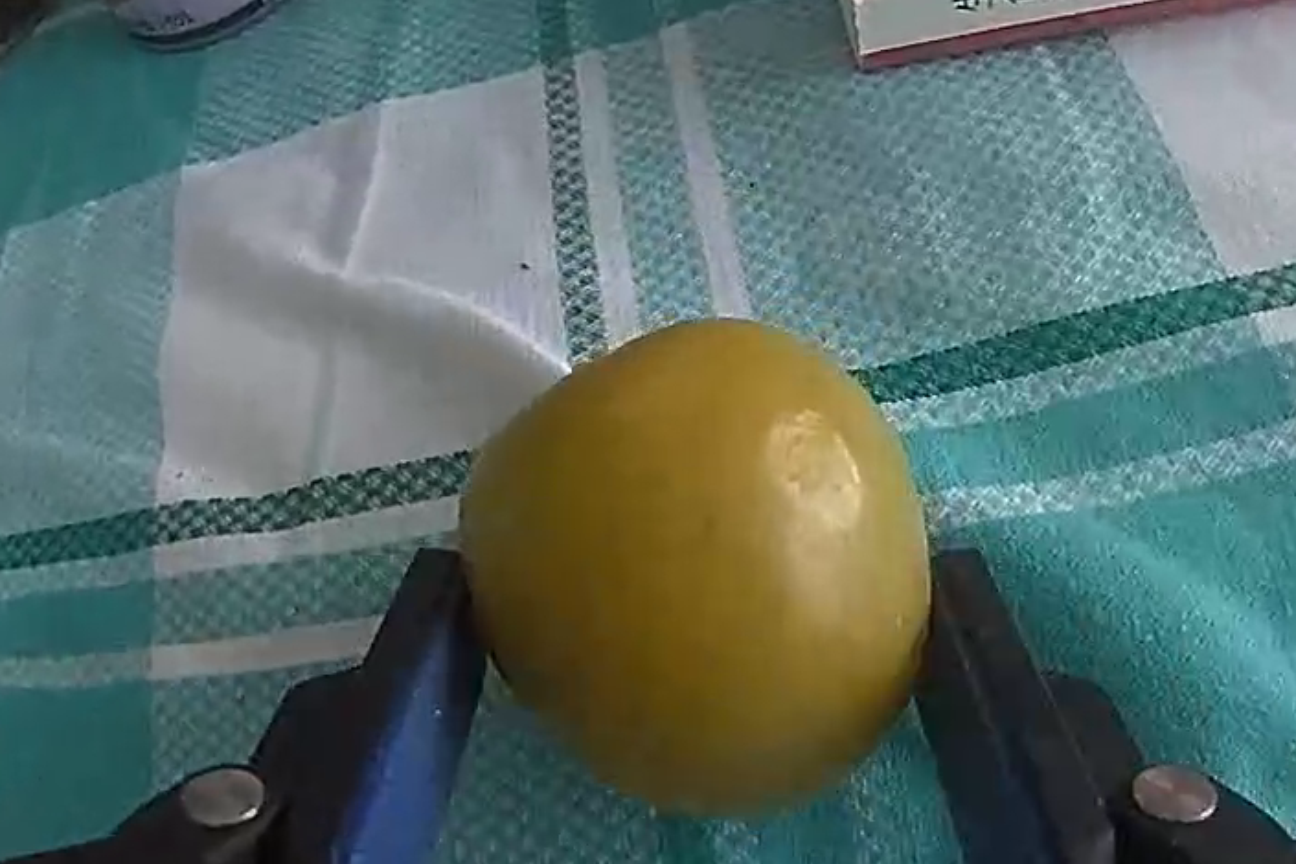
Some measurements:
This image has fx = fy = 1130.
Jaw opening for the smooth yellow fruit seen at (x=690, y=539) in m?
0.045 metres.
